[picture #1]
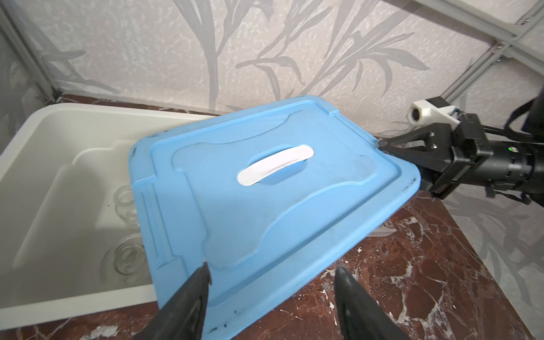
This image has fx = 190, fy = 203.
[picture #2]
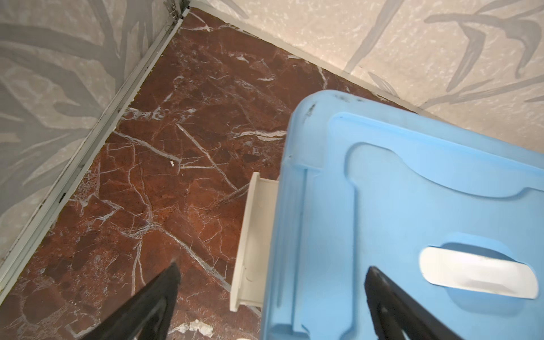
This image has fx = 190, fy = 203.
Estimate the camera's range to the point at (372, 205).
0.144 m
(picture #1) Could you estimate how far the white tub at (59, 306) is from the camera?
0.153 m
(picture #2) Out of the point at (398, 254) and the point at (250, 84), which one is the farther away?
the point at (250, 84)
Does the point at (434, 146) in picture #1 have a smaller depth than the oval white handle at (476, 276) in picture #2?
no
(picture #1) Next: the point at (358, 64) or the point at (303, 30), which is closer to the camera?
the point at (303, 30)
